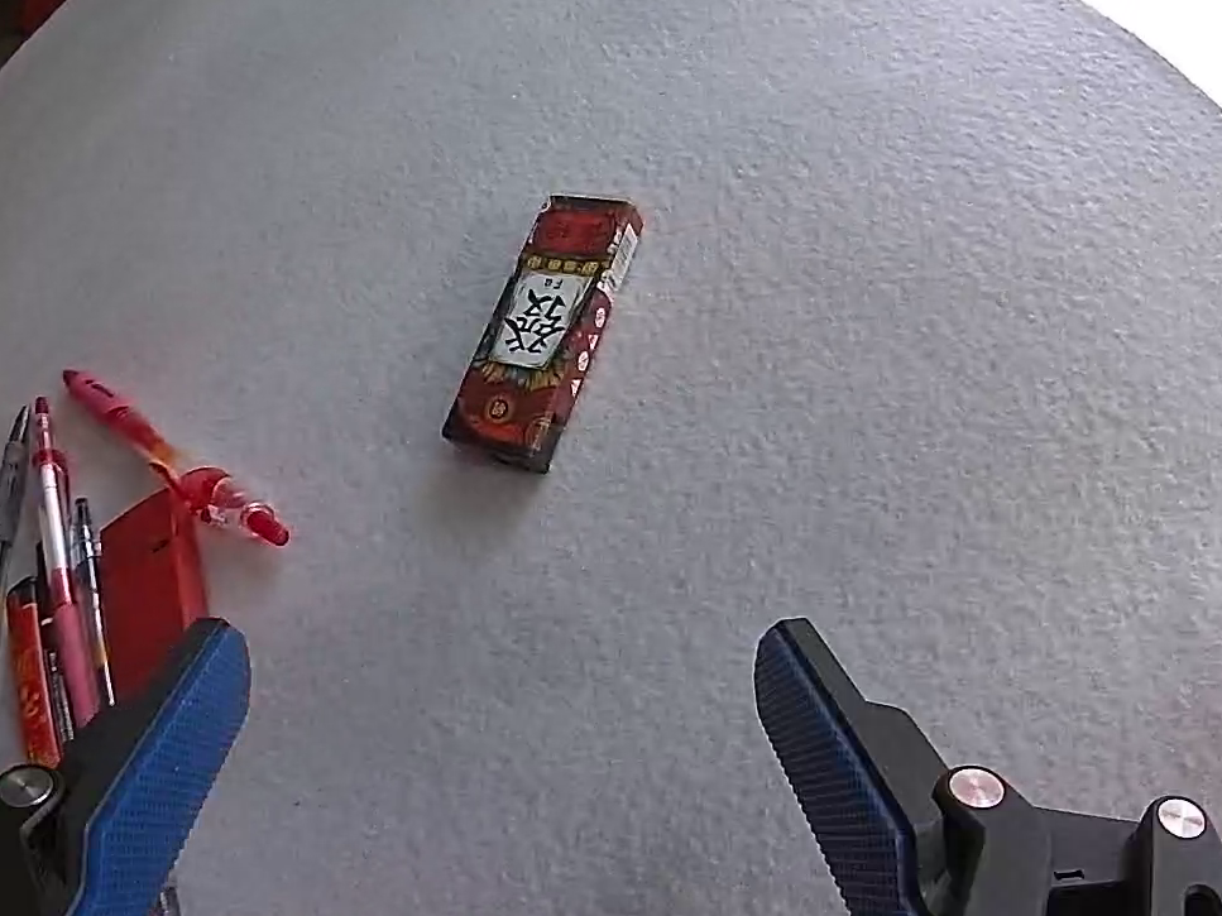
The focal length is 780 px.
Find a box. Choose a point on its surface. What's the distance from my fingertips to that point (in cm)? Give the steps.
Where the fingertips would meet: pixel (506, 630), depth ≈ 12.9 cm
Box: pixel (531, 368), depth ≈ 16.2 cm
Forward = object depth − fingertip depth = 16.2 − 12.9 = 3.3 cm
Right of the fingertips ≈ 0.5 cm
Down from the fingertips ≈ -4.7 cm
Straight-line distance = √(forward² + right² + down²) = √(3.3² + 0.5² + (-4.7)²) = 5.8 cm
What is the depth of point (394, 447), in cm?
18.1
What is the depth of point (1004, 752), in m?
0.10
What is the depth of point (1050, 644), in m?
0.11
